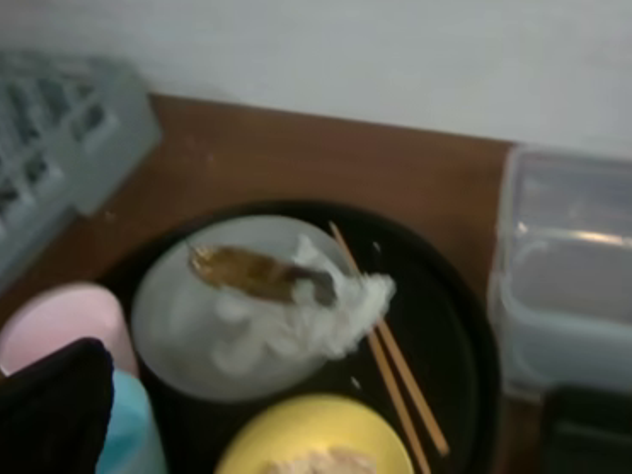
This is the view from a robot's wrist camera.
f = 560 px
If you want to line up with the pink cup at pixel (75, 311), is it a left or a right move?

left

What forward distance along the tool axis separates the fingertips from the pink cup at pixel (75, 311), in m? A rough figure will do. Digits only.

0.24

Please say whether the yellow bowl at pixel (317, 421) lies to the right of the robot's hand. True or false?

False

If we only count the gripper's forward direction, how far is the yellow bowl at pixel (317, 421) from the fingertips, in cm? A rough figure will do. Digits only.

19

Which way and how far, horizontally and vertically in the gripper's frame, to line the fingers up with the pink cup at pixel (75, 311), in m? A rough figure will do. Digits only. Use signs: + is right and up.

(-0.21, -0.18)

